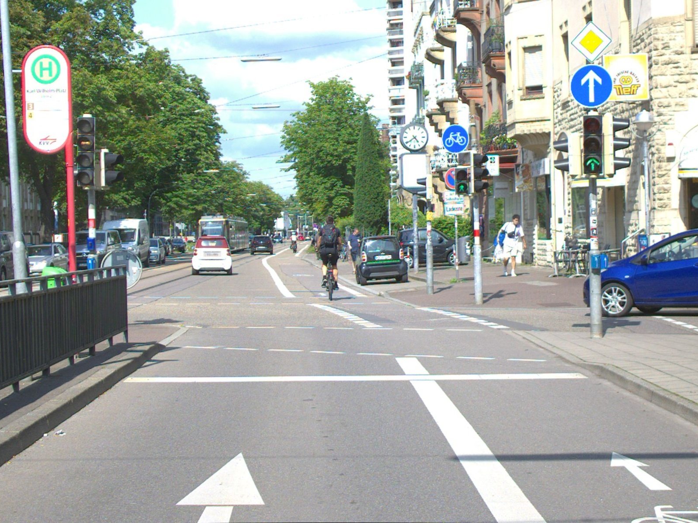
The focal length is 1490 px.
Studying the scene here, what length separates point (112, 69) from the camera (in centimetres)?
7975

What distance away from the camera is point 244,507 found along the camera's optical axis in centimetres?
814

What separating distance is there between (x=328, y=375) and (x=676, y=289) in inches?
409

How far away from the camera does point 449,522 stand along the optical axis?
25.7 feet

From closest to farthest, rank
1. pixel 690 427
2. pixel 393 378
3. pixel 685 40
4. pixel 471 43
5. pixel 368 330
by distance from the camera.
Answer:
1. pixel 690 427
2. pixel 393 378
3. pixel 368 330
4. pixel 685 40
5. pixel 471 43

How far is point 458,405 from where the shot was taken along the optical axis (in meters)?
13.0

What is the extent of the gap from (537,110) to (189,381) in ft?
111

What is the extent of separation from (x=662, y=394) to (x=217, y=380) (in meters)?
4.52

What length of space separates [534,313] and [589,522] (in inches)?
738

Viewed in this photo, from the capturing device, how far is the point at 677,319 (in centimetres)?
2400

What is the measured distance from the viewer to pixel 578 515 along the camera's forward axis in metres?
8.10

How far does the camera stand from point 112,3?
79163 mm

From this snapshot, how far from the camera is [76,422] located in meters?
11.8

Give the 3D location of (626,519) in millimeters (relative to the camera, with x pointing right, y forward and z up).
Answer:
(1468, 7944, -1357)

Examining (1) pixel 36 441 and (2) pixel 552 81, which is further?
(2) pixel 552 81

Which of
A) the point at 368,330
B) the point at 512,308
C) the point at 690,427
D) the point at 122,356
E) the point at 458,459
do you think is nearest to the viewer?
the point at 458,459

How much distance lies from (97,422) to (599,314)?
15.7 m

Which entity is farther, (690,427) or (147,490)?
(690,427)

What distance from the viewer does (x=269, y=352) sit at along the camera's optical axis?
18.7m

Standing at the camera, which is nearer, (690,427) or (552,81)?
(690,427)

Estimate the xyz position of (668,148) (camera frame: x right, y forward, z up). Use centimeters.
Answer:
(709, 3326, 249)

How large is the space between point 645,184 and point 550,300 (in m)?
6.36

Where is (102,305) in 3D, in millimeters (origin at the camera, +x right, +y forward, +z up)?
(-2769, 16732, -487)
